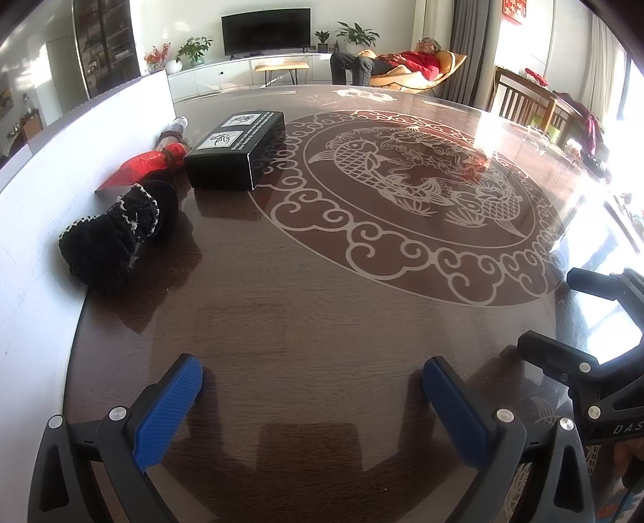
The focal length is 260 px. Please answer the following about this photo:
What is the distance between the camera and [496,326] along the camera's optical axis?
0.413 ft

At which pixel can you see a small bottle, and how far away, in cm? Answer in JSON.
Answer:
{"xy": [177, 129], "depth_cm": 25.5}

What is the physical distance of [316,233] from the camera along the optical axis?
0.17 metres

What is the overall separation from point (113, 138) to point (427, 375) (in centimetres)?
28.0

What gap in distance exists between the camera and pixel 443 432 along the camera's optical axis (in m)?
0.09

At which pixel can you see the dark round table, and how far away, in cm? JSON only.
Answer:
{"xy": [318, 312], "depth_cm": 13.0}

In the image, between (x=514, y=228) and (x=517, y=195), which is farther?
(x=517, y=195)

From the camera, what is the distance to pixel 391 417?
9.7 cm

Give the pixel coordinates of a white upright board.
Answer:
(41,193)

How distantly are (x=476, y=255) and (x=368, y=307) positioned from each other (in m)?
0.09

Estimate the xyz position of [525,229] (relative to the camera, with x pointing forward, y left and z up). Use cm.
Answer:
(18.8, -18.9, 3.5)

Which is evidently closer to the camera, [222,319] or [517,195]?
[222,319]

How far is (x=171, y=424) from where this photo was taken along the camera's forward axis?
0.222 feet

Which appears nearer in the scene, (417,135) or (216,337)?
(216,337)

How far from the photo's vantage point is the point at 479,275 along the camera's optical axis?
15.0 cm

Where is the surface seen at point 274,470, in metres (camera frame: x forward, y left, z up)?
(0.080, 0.019, -0.084)

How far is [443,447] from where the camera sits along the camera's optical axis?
0.09m

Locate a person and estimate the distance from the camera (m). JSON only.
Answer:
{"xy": [386, 65], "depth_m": 1.418}

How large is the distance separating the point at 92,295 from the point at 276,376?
142mm

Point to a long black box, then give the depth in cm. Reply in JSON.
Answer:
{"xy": [239, 152], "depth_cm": 17.0}

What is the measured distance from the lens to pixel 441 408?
0.273 feet

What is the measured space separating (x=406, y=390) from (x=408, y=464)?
0.116 feet
